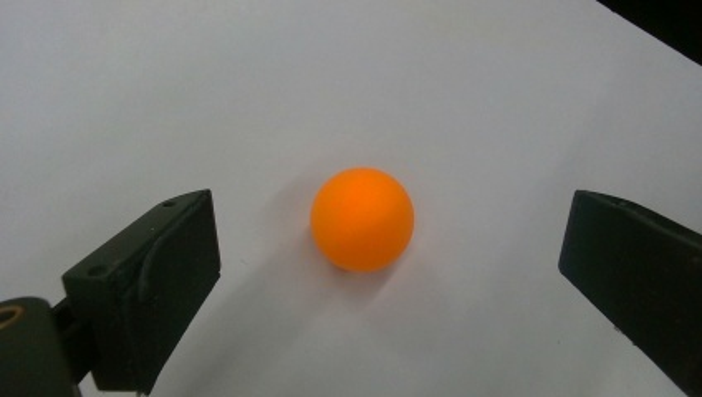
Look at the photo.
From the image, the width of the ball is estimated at 39 mm.
